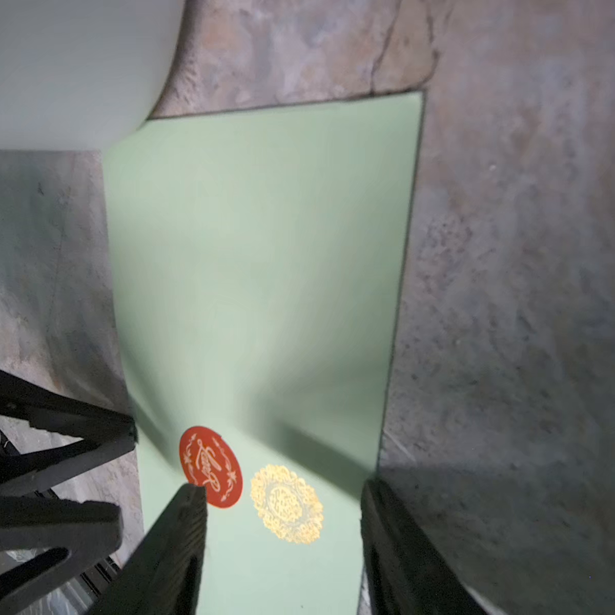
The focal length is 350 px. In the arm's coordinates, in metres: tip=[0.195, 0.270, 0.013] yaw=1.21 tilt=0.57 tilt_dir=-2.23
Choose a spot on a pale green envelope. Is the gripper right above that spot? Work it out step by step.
Pale green envelope: pixel (258, 206)
Going straight down, the gripper lands at: (300, 470)
Gap right in the image ≈ -0.015 m
Gap up in the image ≈ 0.073 m
Image right, in the arm's axes = (cos(yaw), sin(yaw)) = (cos(1.21), sin(1.21)) = (0.353, 0.936)
Image up, in the arm's axes = (-sin(yaw), cos(yaw)) = (-0.936, 0.353)
Move = gap right × image right + gap up × image up = -0.015 × (0.353, 0.936) + 0.073 × (-0.936, 0.353) = (-0.074, 0.012) m
New position = tip + move = (0.195, 0.270) + (-0.074, 0.012) = (0.121, 0.282) m
Distance to move = √((-0.074)² + 0.012²) = 0.075 m
Lined up (within 0.02 m)? 0.075 ≥ 0.02, so no
